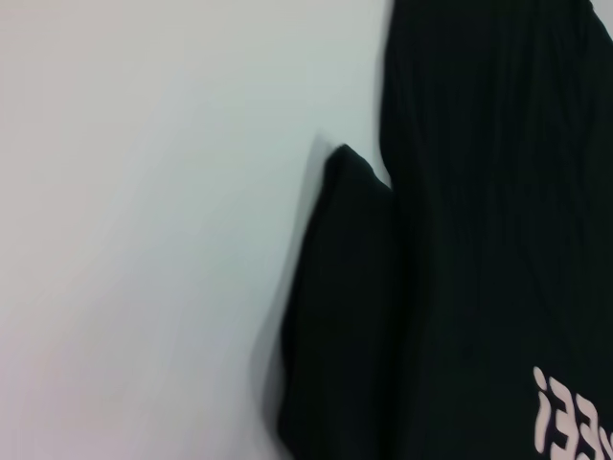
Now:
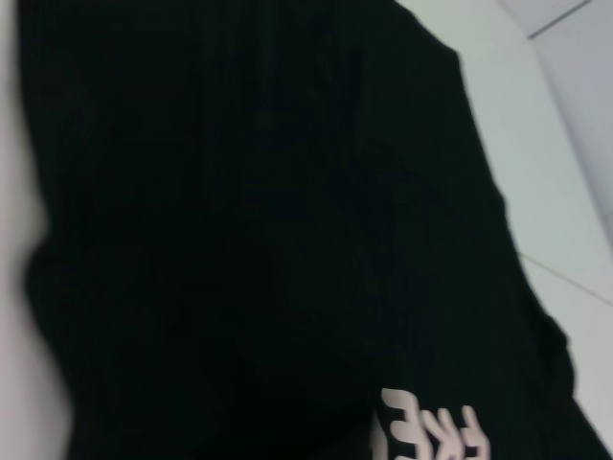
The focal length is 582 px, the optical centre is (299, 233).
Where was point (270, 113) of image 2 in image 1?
[533, 127]
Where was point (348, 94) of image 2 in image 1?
[585, 132]
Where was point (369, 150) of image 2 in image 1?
[591, 187]
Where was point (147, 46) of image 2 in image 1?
[468, 45]
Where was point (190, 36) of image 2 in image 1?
[493, 46]
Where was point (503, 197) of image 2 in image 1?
out of view
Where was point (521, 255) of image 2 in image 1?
out of view
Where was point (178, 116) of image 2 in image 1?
[479, 107]
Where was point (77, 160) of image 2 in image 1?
[420, 117]
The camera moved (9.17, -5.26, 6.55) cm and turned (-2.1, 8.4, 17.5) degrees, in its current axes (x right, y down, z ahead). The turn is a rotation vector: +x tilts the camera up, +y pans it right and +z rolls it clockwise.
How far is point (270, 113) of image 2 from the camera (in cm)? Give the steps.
Match in image 1: (533, 127)
Lens distortion: small
Without the rotation = (533, 127) rotated by (2.1, -8.4, -17.5) degrees = (398, 59)
Disparity in x = 398 - 270 = 128 px
Pixels from centre = 398 - 299 = 99 px
Depth = (focal length × move right - pixels from centre × move ahead) / disparity = (582 × 9.17 - 99 × 6.55) / 128 = (5336.94 - 648.45) / 128 = 4688.49 / 128 = 36.6 cm
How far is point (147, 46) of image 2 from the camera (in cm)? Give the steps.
Match in image 1: (468, 45)
Lens distortion: small
Without the rotation = (468, 45) rotated by (2.1, -8.4, -17.5) degrees = (316, -3)
Disparity in x = 316 - 147 = 169 px
Pixels from centre = 316 - 299 = 17 px
Depth = (focal length × move right - pixels from centre × move ahead) / disparity = (582 × 9.17 - 17 × 6.55) / 169 = (5336.94 - 111.35) / 169 = 5225.59 / 169 = 30.9 cm
